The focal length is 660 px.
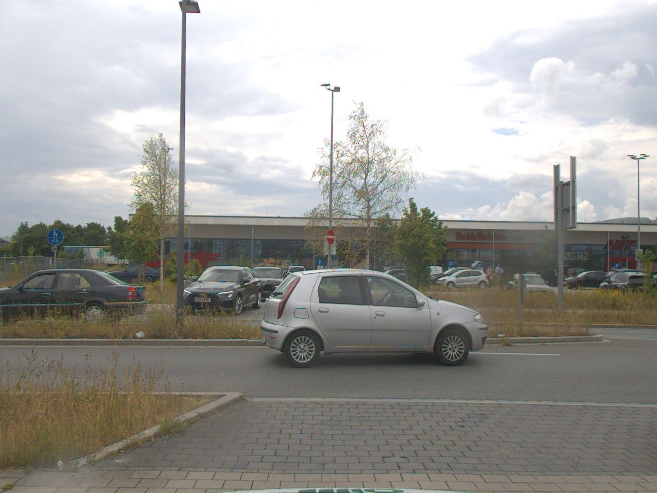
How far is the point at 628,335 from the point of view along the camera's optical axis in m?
15.8

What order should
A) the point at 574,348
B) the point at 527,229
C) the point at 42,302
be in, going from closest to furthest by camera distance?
the point at 574,348 < the point at 42,302 < the point at 527,229

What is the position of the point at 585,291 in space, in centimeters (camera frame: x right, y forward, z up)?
(1038, 2704, -171)

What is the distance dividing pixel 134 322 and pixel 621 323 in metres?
13.5

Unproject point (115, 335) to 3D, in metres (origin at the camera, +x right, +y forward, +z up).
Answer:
(-4.11, 12.70, -1.63)

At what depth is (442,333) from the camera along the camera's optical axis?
420 inches

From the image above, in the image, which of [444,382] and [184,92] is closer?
[444,382]

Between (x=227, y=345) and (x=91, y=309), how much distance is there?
3.74 metres

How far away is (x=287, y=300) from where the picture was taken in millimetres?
10256

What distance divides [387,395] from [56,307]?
332 inches

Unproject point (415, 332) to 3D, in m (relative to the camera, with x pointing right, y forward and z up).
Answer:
(1.39, 10.59, -1.31)

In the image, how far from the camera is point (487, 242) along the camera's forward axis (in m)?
75.2

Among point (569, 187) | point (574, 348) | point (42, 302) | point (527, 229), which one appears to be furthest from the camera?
point (527, 229)

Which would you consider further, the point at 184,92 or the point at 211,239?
the point at 211,239

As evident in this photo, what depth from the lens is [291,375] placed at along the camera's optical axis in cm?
964

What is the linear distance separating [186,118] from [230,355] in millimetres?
5286

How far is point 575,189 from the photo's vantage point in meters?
20.1

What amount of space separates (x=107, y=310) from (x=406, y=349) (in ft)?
29.0

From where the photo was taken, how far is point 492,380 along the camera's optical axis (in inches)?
374

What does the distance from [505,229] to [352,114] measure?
155ft

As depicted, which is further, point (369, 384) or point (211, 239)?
point (211, 239)

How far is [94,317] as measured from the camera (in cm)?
1380

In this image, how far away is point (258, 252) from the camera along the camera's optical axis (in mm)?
72430
